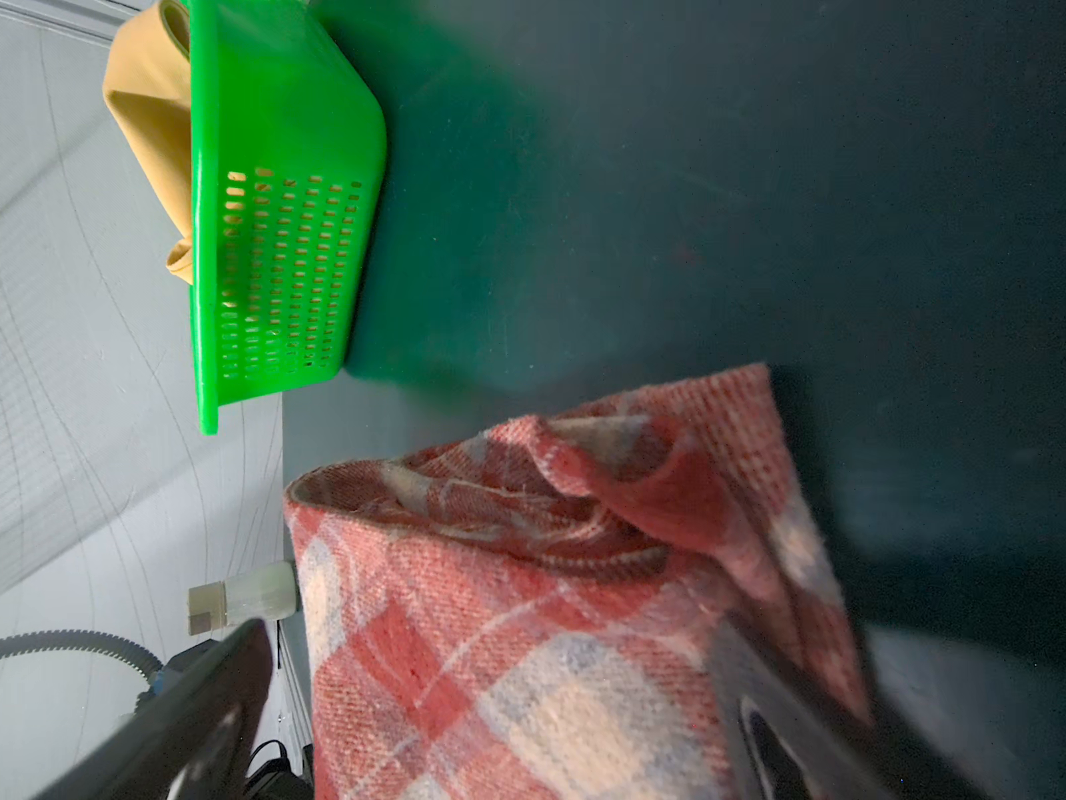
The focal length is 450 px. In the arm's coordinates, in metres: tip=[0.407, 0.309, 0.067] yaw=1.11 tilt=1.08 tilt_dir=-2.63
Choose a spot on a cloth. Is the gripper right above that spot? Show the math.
Cloth: at (532, 637)
Spot straight below the gripper: (585, 608)
Offset right in the image ≈ -0.017 m
Offset up in the image ≈ -0.013 m
Image right, in the arm's axes = (cos(yaw), sin(yaw)) = (cos(1.11), sin(1.11)) = (0.445, 0.896)
Image up, in the arm's axes = (-sin(yaw), cos(yaw)) = (-0.896, 0.445)
Move = offset right × image right + offset up × image up = -0.017 × (0.445, 0.896) + (-0.013) × (-0.896, 0.445) = (0.004, -0.021) m
Goal = tip + move = (0.407, 0.309) + (0.004, -0.021) = (0.411, 0.288) m
Distance to move = √(0.004² + (-0.021)²) = 0.021 m
Lined up (within 0.02 m)? 0.021 ≥ 0.02, so no
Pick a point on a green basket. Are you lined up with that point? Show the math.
Green basket: at (288, 118)
Spot straight below the gripper: (585, 608)
Offset right in the image ≈ -0.151 m
Offset up in the image ≈ 0.181 m
Image right, in the arm's axes = (cos(yaw), sin(yaw)) = (cos(1.11), sin(1.11)) = (0.445, 0.896)
Image up, in the arm's axes = (-sin(yaw), cos(yaw)) = (-0.896, 0.445)
Move = offset right × image right + offset up × image up = -0.151 × (0.445, 0.896) + 0.181 × (-0.896, 0.445) = (-0.229, -0.055) m
Goal = tip + move = (0.407, 0.309) + (-0.229, -0.055) = (0.178, 0.254) m
Distance to move = √((-0.229)² + (-0.055)²) = 0.236 m
Lined up (within 0.02 m)? 0.236 ≥ 0.02, so no
